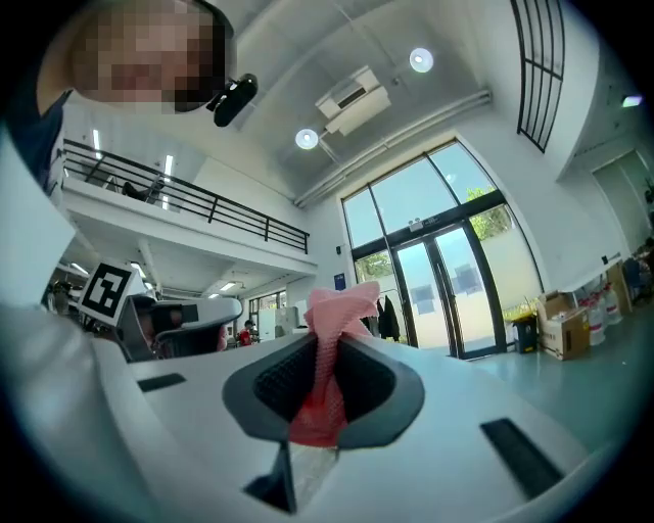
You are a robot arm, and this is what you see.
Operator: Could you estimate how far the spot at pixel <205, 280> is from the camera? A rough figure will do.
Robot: 4.1 m
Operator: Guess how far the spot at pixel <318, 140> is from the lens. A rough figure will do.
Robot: 3.3 m
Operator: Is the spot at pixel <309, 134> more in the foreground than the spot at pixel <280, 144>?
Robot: yep
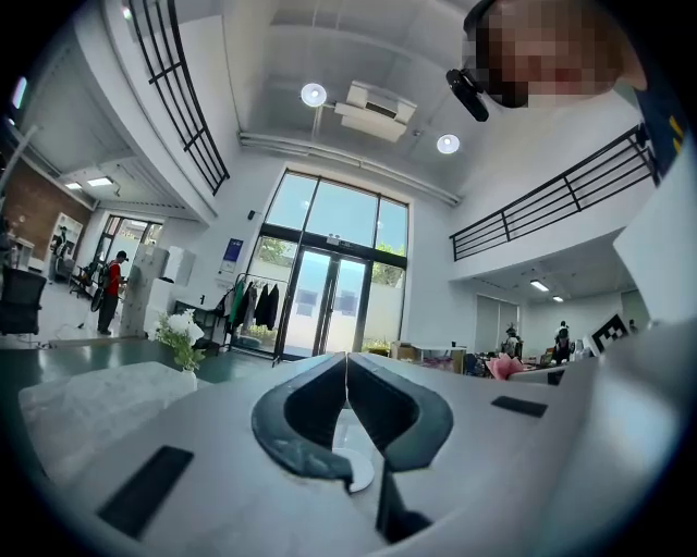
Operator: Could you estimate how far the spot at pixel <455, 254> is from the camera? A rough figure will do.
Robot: 4.1 m
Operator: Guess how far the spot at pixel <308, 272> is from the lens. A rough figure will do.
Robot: 3.5 m
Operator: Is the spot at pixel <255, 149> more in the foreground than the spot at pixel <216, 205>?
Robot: nope
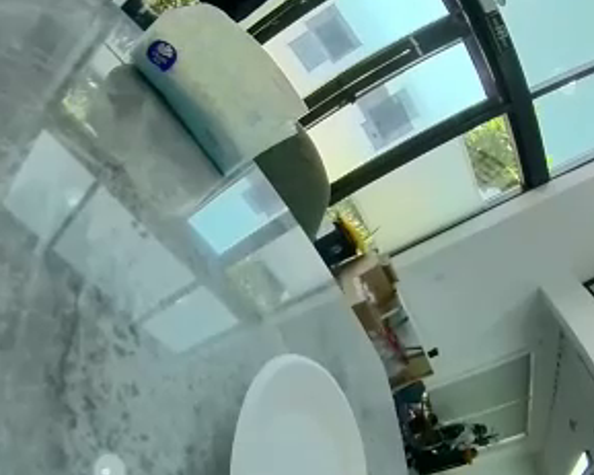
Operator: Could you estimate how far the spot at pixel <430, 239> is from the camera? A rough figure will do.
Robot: 3.5 m
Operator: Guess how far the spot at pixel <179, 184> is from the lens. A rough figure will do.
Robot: 0.2 m
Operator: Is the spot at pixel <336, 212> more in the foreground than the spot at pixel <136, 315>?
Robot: nope
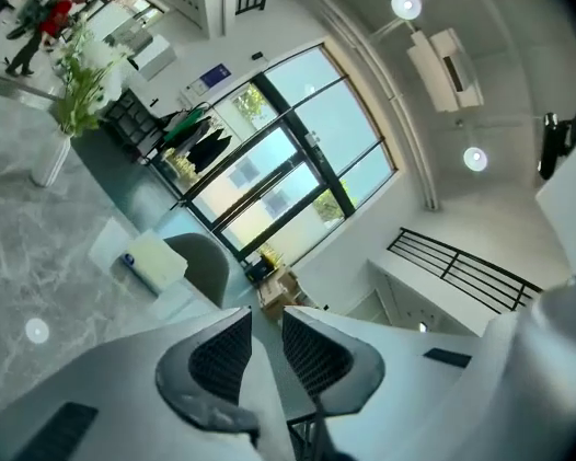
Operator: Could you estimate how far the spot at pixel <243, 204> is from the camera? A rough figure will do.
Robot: 3.1 m
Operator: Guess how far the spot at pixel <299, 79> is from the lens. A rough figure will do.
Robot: 2.7 m
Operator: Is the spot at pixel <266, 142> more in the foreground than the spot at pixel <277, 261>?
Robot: yep
